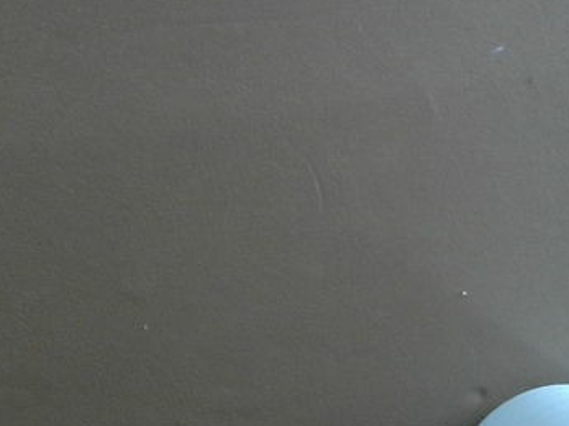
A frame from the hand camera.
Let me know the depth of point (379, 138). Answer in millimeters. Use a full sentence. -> The camera sees point (379, 138) at a depth of 184 mm.
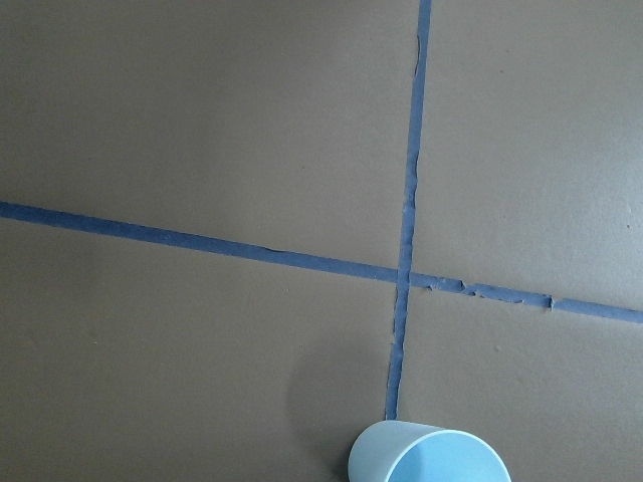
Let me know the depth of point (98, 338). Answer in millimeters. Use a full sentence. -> The camera sees point (98, 338) at a depth of 284 mm.
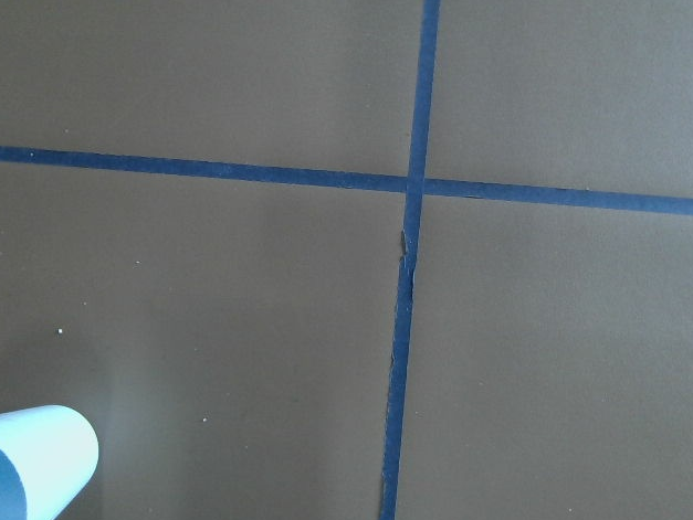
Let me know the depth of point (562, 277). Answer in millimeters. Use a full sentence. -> The camera sees point (562, 277) at a depth of 311 mm.
